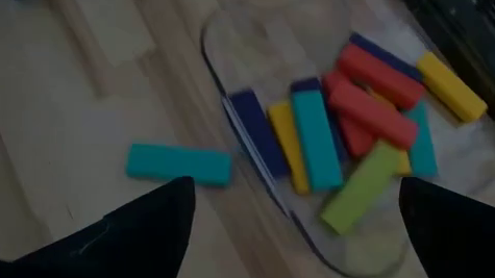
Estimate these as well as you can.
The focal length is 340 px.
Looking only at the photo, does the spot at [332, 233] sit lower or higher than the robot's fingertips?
lower
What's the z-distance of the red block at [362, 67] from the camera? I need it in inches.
11.3
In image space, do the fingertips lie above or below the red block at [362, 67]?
below
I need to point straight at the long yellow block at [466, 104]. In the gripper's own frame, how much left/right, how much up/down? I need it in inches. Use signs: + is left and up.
[-6.7, -1.1]
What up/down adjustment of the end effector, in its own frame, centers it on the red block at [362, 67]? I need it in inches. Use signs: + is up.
0.3
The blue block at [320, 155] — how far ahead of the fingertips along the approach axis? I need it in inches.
5.3
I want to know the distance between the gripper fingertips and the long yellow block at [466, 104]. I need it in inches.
10.4
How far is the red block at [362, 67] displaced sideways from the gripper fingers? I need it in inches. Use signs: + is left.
-2.7
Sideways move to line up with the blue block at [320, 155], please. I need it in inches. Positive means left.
-1.1
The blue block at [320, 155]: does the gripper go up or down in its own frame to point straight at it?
down
